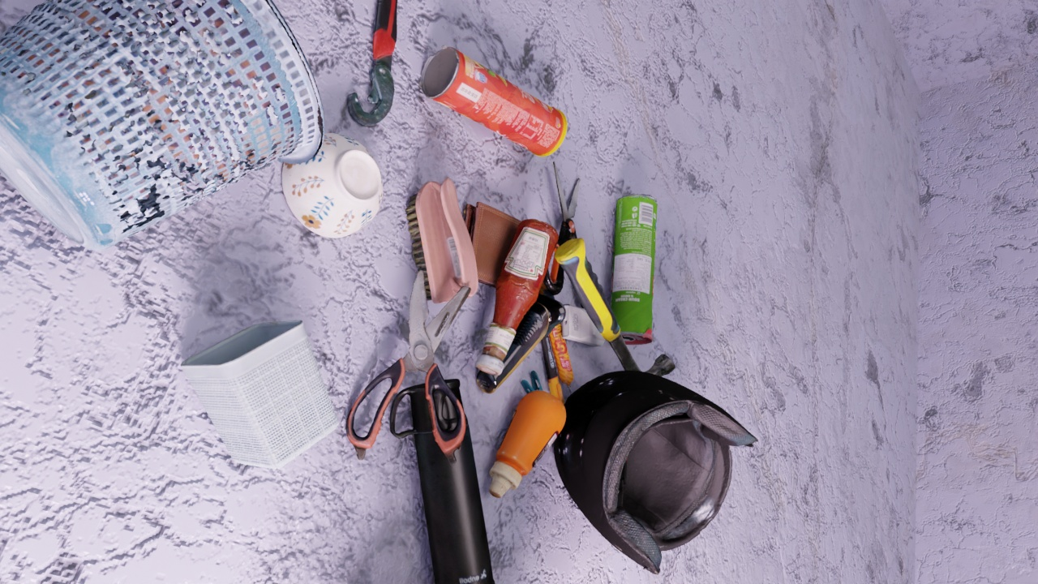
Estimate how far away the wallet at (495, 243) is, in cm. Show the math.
Edge pixels: (489, 205), (489, 285)
Real span across the view ≈ 10.7 cm
Span in pixels = 285 - 205 = 80 px
Focal length ≈ 740 px
Depth = focal length * real span / span in pixels = 740 * 10.7 / 80 = 99.0 cm
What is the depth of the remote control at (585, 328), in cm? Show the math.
Edge pixels: (562, 336), (602, 336)
Real span across the view ≈ 5.9 cm
Span in pixels = 602 - 562 = 40 px
Depth = focal length * real span / span in pixels = 740 * 5.9 / 40 = 109.2 cm
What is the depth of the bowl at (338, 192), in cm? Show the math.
Edge pixels: (294, 216), (373, 157)
Real span across the view ≈ 10.5 cm
Span in pixels = sqrt((373 - 294)^2 + (216 - 157)^2) = 99 px
Depth = focal length * real span / span in pixels = 740 * 10.5 / 99 = 78.5 cm
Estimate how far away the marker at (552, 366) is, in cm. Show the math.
Edge pixels: (545, 337), (556, 398)
Real span across the view ≈ 8.8 cm
Span in pixels = sqrt((556 - 545)^2 + (398 - 337)^2) = 62 px
Depth = focal length * real span / span in pixels = 740 * 8.8 / 62 = 105.0 cm
